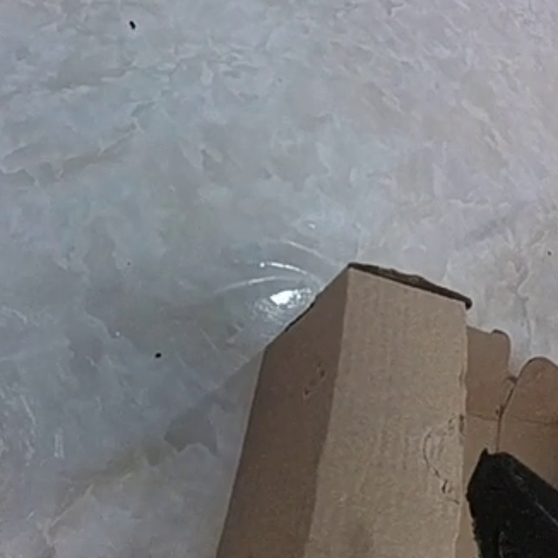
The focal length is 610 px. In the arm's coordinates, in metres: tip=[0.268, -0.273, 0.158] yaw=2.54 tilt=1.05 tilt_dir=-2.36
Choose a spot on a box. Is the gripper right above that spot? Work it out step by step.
Box: at (382, 396)
Going straight down, the gripper lands at: (104, 520)
Error right in the image ≈ 0.070 m
Error up in the image ≈ 0.034 m
Image right, in the arm's axes = (cos(yaw), sin(yaw)) = (cos(2.54), sin(2.54)) = (-0.824, 0.566)
Image up, in the arm's axes = (-sin(yaw), cos(yaw)) = (-0.566, -0.824)
Move = error right × image right + error up × image up = 0.070 × (-0.824, 0.566) + 0.034 × (-0.566, -0.824) = (-0.077, 0.012) m
Goal = tip + move = (0.268, -0.273) + (-0.077, 0.012) = (0.191, -0.261) m
Length of the move = √((-0.077)² + 0.012²) = 0.078 m
Lined up (within 0.02 m)? 0.078 ≥ 0.02, so no
